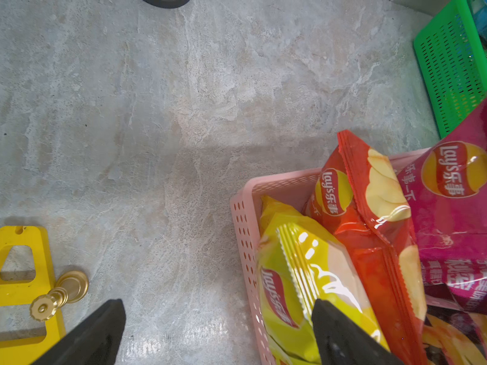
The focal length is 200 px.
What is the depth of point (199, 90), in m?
0.301
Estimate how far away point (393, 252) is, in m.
0.157
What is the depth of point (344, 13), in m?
0.420
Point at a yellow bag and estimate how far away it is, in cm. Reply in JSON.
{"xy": [307, 271], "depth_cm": 12.9}
